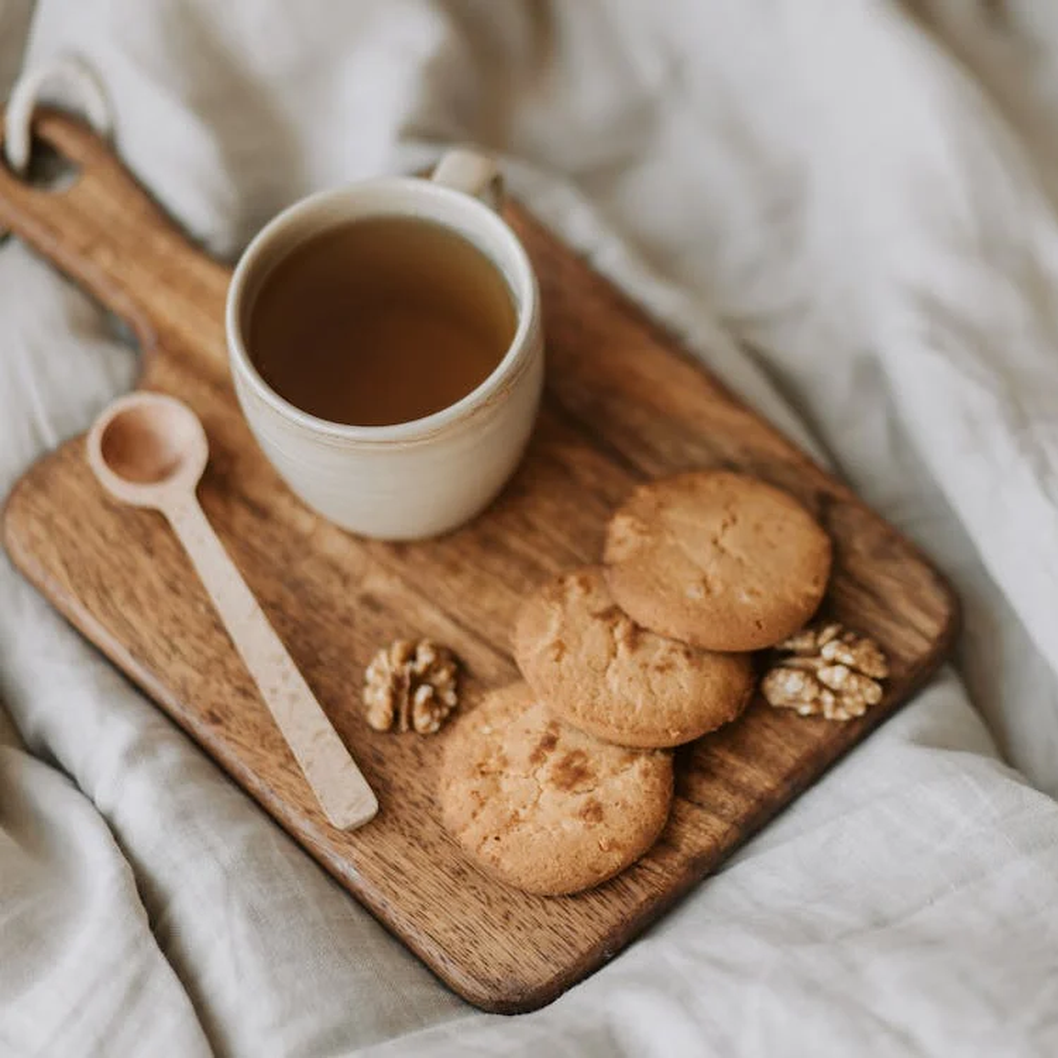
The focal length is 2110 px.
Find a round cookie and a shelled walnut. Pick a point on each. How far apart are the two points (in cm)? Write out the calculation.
Round cookie: pixel (621, 667), depth ≈ 54.0 cm
Shelled walnut: pixel (825, 673), depth ≈ 55.5 cm
Difference in the image plane ≈ 5.3 cm
Depth difference = 55.5 - 54.0 = 1.5 cm
Straight-line distance = √(difference in the image plane² + depth difference²) = √(5.3² + 1.5²) = 5.5 cm
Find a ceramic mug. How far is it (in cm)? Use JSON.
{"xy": [416, 449], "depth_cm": 52.2}
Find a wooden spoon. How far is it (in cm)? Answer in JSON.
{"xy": [167, 485], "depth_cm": 57.3}
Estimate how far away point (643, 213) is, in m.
0.652
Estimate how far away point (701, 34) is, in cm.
64.6
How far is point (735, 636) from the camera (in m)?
0.547
